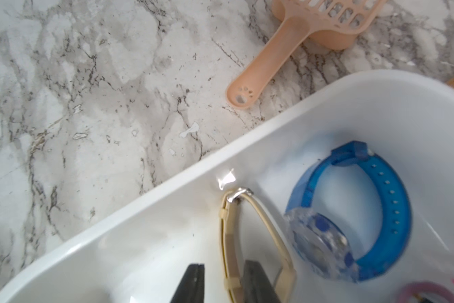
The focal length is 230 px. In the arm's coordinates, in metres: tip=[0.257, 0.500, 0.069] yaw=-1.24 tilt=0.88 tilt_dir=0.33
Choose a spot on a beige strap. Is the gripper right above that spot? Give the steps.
Beige strap: at (231, 263)
Going straight down, the gripper lands at: (217, 271)
Gap right in the picture ≈ 0.008 m
Gap up in the picture ≈ 0.005 m
Picture right, in the arm's axes = (cos(yaw), sin(yaw)) = (cos(-1.24), sin(-1.24)) = (0.325, -0.946)
Picture up, in the arm's axes = (-sin(yaw), cos(yaw)) = (0.946, 0.325)
Move = gap right × picture right + gap up × picture up = 0.008 × (0.325, -0.946) + 0.005 × (0.946, 0.325) = (0.007, -0.006) m
New position = tip + move = (0.257, 0.500) + (0.007, -0.006) = (0.264, 0.494) m
Distance to move = √(0.007² + (-0.006)²) = 0.009 m
Lined up (within 0.02 m)? 0.009 < 0.02, so yes
